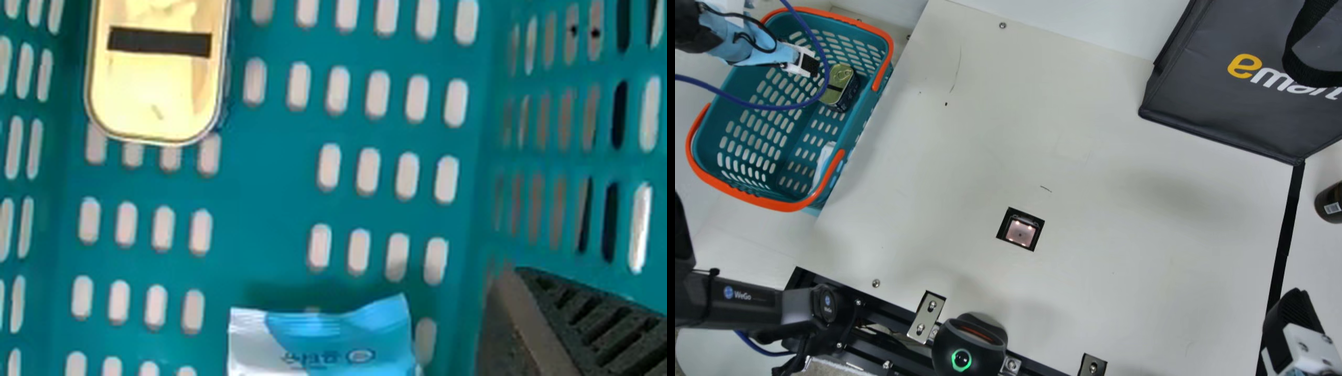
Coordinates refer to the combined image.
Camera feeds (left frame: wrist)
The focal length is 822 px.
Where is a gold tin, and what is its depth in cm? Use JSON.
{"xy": [160, 23], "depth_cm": 33.2}
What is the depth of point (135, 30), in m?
0.333
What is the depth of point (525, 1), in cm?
33.5
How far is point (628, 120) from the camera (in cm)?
24.2
